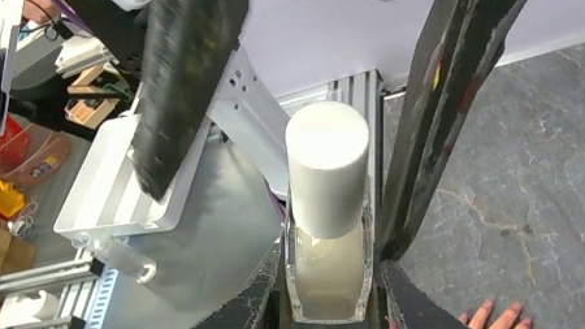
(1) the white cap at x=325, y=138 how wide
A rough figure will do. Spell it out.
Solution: Fourteen millimetres.
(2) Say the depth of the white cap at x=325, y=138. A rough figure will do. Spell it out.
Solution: Ninety-two millimetres.
